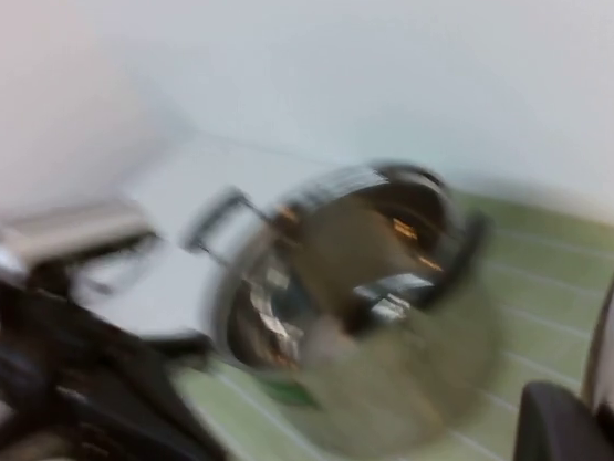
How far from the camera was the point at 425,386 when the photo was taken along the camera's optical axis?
1.582 ft

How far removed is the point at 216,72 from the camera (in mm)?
1052

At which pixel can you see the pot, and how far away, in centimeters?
(349, 303), 64.8 centimeters

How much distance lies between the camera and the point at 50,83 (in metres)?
1.352

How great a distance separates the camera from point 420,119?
72.0 cm

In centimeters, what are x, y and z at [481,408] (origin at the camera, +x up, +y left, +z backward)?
(-13.5, -13.3, -50.7)

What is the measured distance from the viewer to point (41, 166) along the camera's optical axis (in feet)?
4.558

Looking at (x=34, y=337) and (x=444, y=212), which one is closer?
(x=34, y=337)

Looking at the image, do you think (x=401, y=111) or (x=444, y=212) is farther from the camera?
(x=401, y=111)

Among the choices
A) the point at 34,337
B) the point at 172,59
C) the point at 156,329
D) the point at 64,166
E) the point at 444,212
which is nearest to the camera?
the point at 34,337

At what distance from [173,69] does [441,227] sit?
2.563ft

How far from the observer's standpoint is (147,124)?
4.836ft

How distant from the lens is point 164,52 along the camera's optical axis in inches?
45.69

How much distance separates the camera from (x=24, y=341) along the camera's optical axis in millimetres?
313

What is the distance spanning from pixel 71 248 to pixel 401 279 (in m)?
0.369

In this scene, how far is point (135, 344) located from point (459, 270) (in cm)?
19.3

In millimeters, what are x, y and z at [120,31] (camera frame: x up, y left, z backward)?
(365, 342, -1254)

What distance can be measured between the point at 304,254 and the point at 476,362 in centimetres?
20.4
